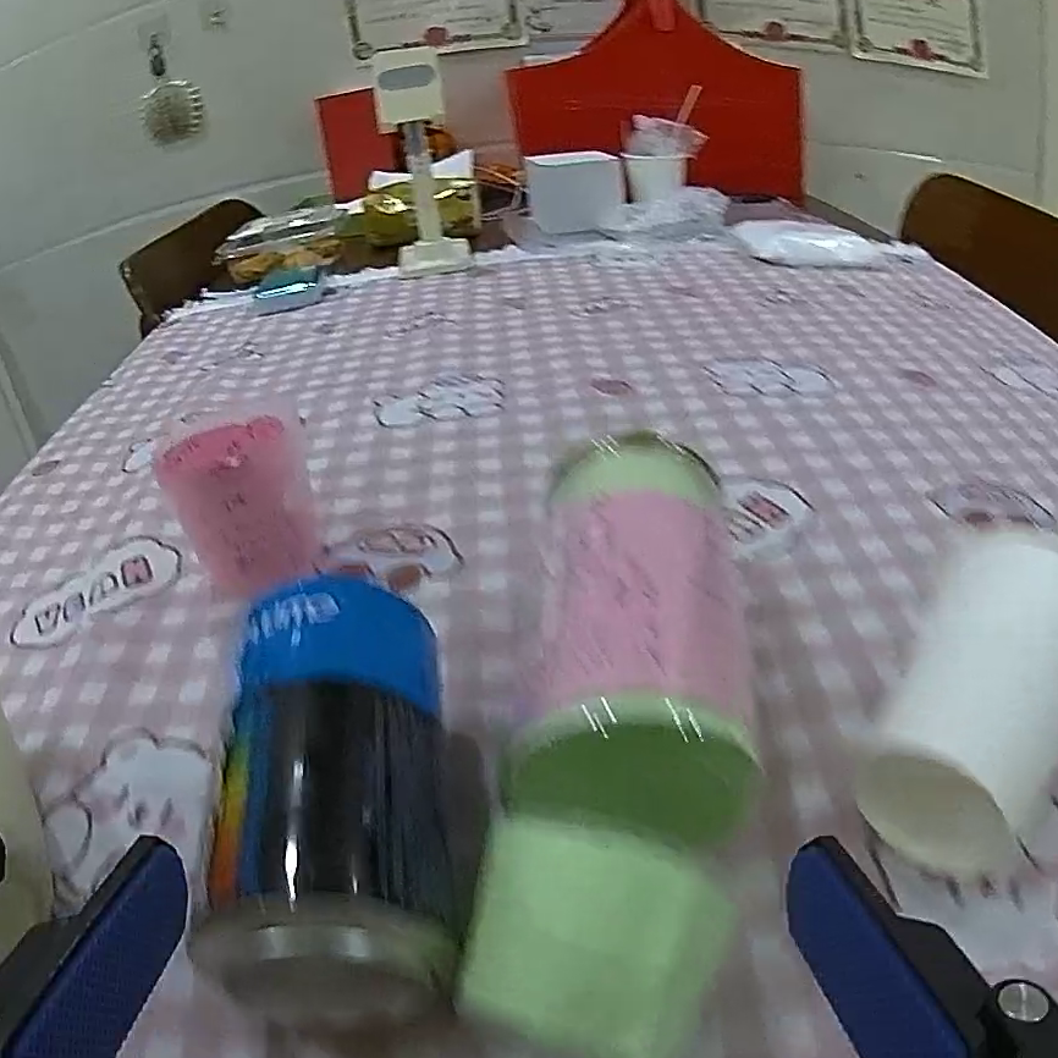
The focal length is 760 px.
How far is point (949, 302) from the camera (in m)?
0.536
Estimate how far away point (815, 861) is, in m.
0.103
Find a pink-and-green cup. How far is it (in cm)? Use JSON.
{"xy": [640, 645], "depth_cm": 18.1}
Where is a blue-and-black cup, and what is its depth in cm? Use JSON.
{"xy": [335, 792], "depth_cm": 16.3}
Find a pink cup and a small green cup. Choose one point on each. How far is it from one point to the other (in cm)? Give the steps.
Pink cup: pixel (237, 505), depth ≈ 28.8 cm
Small green cup: pixel (598, 944), depth ≈ 13.9 cm
Difference across the image ≈ 16.5 cm
Depth difference = 28.8 − 13.9 = 14.9 cm
Straight-line distance = √(difference across the image² + depth difference²) = √(16.5² + 14.9²) = 22.2 cm
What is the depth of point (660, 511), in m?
0.223
